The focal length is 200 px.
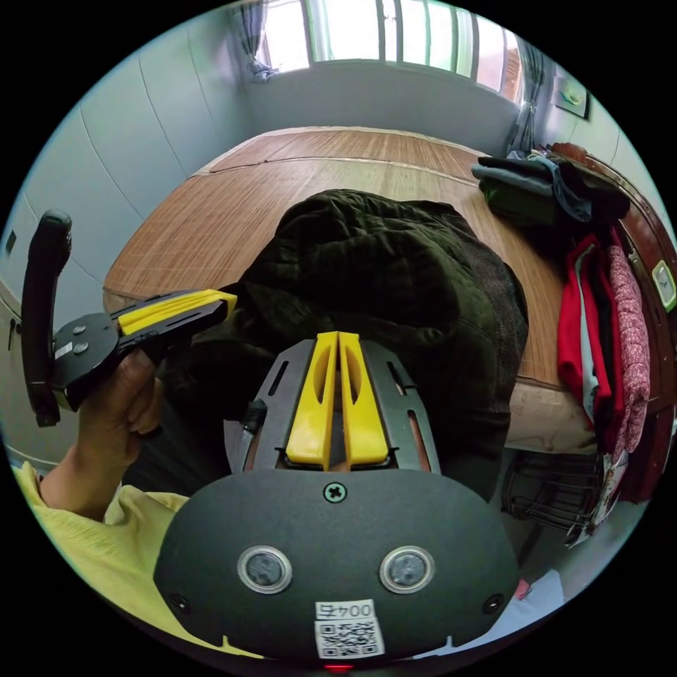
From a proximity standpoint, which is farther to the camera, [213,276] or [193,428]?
[213,276]

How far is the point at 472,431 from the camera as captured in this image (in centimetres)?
18.8

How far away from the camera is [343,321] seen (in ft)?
0.73

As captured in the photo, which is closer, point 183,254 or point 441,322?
point 441,322

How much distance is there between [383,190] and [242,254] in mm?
382

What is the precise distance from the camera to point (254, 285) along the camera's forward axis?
0.25m

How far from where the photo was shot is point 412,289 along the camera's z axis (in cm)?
20.9

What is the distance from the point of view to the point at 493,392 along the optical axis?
0.20 metres

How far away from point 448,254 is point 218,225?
0.53 m

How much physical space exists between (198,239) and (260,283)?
0.34 metres

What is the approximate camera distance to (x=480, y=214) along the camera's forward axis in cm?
37.6

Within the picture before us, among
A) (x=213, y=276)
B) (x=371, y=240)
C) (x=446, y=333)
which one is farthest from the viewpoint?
(x=213, y=276)

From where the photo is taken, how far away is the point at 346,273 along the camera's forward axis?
0.24 meters

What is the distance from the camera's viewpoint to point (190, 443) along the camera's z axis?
21.3 cm

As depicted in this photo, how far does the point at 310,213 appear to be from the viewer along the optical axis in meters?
0.29

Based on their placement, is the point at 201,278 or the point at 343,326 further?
the point at 201,278

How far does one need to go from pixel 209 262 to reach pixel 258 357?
0.29m

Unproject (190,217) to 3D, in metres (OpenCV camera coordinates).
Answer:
(-0.481, -0.401, 0.444)

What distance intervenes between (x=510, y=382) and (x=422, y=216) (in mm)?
337

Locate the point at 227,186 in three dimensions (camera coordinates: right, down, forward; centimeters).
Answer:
(-39.5, -54.9, 49.3)

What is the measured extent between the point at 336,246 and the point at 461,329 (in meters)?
0.19

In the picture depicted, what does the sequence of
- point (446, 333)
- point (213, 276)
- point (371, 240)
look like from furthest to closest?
point (213, 276) → point (371, 240) → point (446, 333)

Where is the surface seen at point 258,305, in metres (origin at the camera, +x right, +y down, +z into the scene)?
(-0.103, -0.048, 0.236)
